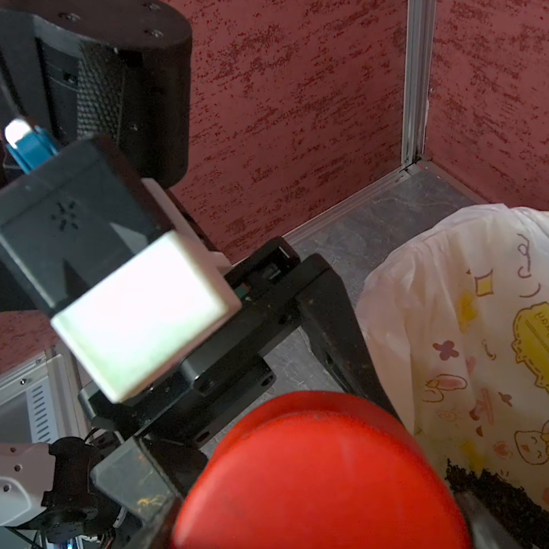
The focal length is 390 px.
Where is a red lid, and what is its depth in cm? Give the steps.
Pixel: (323, 534)
Opposite edges: (175, 523), (465, 523)
Apparent size = 465 - 175 = 290 px
Real size ≈ 5.9 cm
Distance from the camera = focal length * real size / apparent size = 390 * 5.9 / 290 = 7.9 cm
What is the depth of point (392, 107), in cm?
76.3
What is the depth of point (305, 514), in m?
0.077
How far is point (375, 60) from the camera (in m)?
0.677
